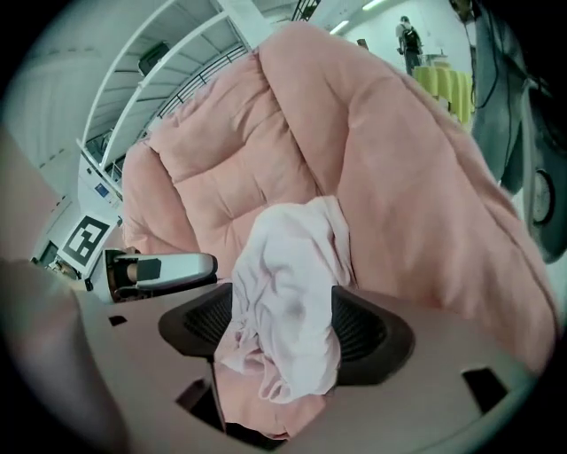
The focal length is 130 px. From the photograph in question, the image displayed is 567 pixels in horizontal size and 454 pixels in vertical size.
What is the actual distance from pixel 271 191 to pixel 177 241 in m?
0.277

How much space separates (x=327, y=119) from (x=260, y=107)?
0.162 m

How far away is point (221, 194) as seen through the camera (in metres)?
0.305

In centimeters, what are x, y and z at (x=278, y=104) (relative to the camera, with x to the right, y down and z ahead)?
(-0.7, -24.4, 22.3)

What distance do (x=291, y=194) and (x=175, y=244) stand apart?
0.317 meters

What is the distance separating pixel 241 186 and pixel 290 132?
155 mm

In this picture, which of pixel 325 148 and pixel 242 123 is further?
pixel 242 123

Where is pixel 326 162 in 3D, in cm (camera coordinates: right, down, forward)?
(7.0, -9.4, 19.5)

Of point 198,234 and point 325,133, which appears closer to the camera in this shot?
point 325,133

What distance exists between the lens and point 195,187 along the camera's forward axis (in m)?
0.306

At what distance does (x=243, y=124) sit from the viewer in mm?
242

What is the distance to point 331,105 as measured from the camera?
134 mm

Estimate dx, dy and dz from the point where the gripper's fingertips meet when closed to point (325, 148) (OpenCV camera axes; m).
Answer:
(0.073, -0.165, 0.076)

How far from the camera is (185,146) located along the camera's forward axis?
25.5 cm

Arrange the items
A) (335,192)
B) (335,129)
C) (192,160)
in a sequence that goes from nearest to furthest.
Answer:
1. (335,129)
2. (335,192)
3. (192,160)

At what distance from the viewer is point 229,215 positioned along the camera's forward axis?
0.324m

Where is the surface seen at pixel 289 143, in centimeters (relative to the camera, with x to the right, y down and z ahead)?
(1.4, -15.2, 23.6)

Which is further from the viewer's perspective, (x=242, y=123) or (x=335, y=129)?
(x=242, y=123)

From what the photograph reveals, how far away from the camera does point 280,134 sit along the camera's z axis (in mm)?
236

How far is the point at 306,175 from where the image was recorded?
24.2 cm

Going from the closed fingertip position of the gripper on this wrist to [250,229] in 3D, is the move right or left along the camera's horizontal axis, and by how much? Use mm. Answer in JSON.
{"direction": "left", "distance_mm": 69}

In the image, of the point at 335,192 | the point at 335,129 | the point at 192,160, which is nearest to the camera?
the point at 335,129

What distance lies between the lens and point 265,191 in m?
0.280

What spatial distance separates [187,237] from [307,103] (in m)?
0.400

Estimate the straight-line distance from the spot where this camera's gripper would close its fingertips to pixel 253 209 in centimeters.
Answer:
22.9

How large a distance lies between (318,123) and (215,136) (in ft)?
0.732
